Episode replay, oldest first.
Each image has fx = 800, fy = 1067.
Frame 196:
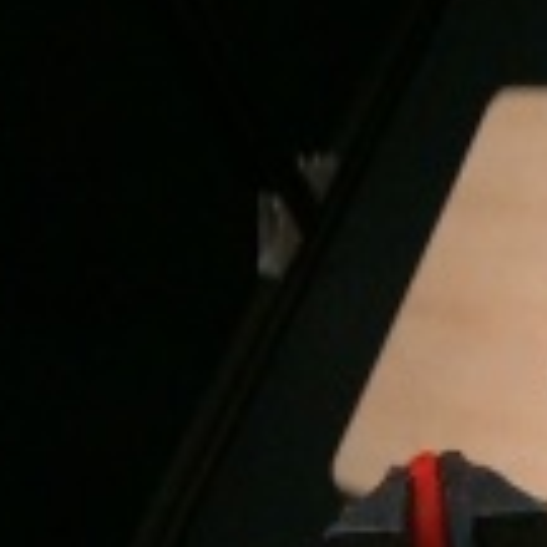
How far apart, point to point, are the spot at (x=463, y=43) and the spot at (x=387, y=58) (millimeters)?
The spot at (x=387, y=58) lies at a distance from the spot at (x=463, y=43) of about 54 millimeters.

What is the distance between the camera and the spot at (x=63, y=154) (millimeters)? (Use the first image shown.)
The distance from the camera to the spot at (x=63, y=154) comes out to 452 millimeters.

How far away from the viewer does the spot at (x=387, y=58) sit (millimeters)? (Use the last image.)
The spot at (x=387, y=58) sits 570 millimeters from the camera.

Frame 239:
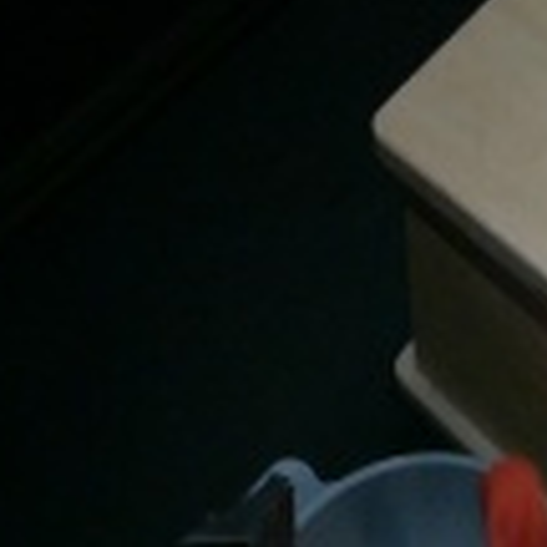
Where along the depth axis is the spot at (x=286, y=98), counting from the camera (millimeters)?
The distance from the camera to the spot at (x=286, y=98) is 439 millimeters.

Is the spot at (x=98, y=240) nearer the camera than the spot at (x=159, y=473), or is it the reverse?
Comparing the spot at (x=98, y=240) with the spot at (x=159, y=473), the nearer to the camera is the spot at (x=159, y=473).

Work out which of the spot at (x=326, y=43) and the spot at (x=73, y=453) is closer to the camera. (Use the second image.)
Of the spot at (x=326, y=43) and the spot at (x=73, y=453), the camera is closer to the spot at (x=73, y=453).

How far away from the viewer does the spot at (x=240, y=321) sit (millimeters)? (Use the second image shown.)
From the lens, the spot at (x=240, y=321) is about 378 millimeters away.

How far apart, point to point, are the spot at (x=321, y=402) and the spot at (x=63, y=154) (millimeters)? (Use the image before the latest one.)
The direct distance between the spot at (x=321, y=402) and the spot at (x=63, y=154) works out to 173 millimeters.

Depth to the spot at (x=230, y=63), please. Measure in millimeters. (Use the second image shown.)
The camera is separated from the spot at (x=230, y=63) by 464 millimeters.

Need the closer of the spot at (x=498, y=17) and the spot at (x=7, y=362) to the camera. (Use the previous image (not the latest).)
The nearer to the camera, of the spot at (x=498, y=17) and the spot at (x=7, y=362), is the spot at (x=7, y=362).

